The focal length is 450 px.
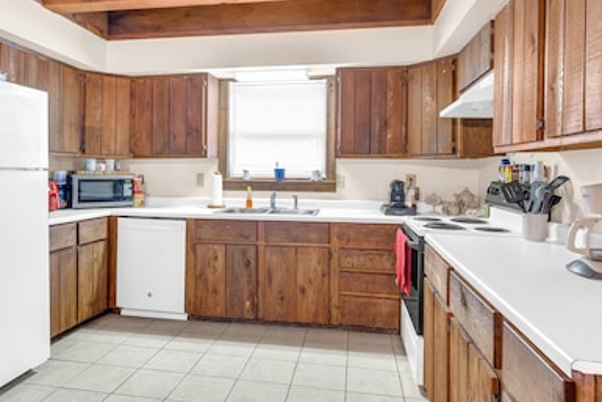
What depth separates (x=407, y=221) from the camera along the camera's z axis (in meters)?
3.13

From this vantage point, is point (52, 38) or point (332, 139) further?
point (332, 139)

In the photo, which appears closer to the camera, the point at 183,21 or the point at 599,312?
the point at 599,312

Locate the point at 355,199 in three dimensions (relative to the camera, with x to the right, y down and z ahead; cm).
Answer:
(46, -3, 405)

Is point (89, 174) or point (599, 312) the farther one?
point (89, 174)

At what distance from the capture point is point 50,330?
293 cm

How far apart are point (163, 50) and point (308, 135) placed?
1.51 metres

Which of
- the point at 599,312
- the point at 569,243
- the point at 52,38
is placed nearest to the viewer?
the point at 599,312

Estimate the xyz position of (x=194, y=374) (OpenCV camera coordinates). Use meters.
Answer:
(-0.65, 1.02, 2.70)

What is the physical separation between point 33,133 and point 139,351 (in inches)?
62.3

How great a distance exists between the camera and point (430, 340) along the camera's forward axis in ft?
7.74

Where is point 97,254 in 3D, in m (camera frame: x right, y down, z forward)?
(-1.62, 0.42, 3.44)

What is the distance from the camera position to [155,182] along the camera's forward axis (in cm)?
418

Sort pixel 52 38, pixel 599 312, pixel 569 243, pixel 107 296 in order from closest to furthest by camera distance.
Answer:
pixel 599 312
pixel 569 243
pixel 52 38
pixel 107 296

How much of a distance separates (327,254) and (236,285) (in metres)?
0.75

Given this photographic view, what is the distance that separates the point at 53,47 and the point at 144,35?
2.87 feet

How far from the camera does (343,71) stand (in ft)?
12.3

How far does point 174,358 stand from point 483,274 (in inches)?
82.5

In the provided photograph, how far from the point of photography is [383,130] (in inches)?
147

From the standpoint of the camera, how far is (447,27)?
302 centimetres

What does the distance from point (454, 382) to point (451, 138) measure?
7.01ft

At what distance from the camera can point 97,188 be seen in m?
3.63

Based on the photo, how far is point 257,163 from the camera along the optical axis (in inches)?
165
